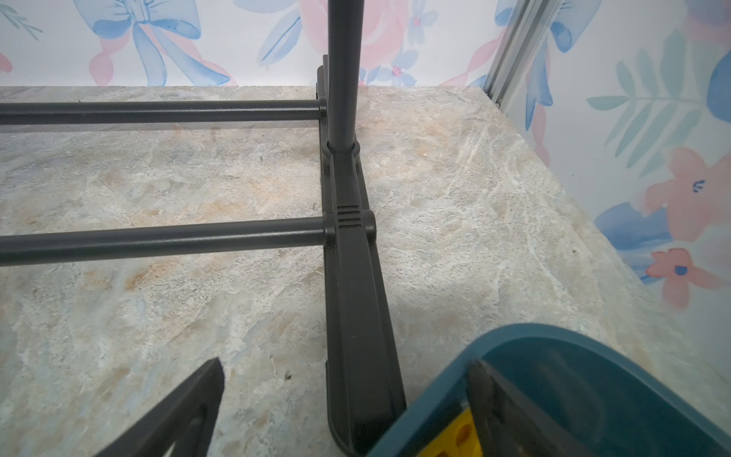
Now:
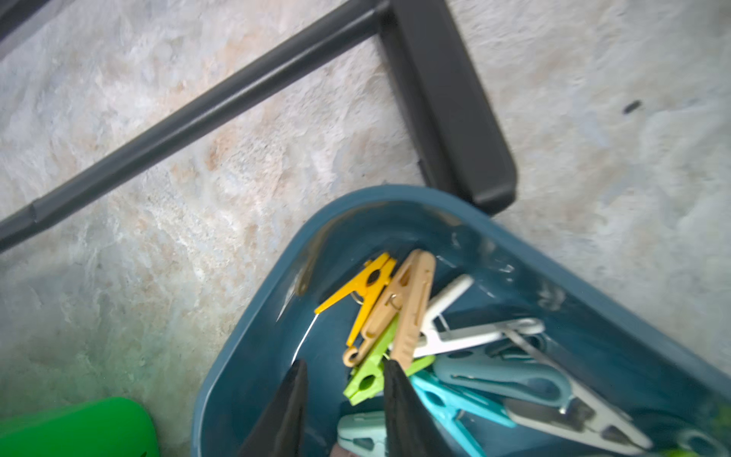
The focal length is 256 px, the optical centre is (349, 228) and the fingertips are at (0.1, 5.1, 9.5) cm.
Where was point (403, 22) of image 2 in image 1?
[339, 251]
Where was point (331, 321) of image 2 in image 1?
out of view
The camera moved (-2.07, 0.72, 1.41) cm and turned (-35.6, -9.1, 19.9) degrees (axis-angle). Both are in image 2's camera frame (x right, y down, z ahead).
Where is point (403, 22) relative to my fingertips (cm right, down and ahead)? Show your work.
Match in image 1: (339, 251)
Lens distortion: small, but non-square pixels can throw off triangulation
Depth ≈ 12.3 cm
Right of the camera ≈ 2.6 cm
Down from the camera ≈ -9.3 cm
From the fingertips = (right, down, depth) − fingertips = (2.6, -9.3, 12.3) − (0.1, 5.1, 9.5) = (2.5, -14.4, 2.8) cm
Would closing now pinch that exact spot? no
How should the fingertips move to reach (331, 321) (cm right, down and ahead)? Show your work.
Match in image 1: out of view, so can't triangulate
Depth ≈ 16.2 cm
Right of the camera ≈ -1.2 cm
Down from the camera ≈ 5.5 cm
From the fingertips = (right, down, depth) − fingertips = (-1.2, 5.5, 16.2) − (0.1, 5.1, 9.5) = (-1.3, 0.4, 6.7) cm
Would closing now pinch that exact spot? no
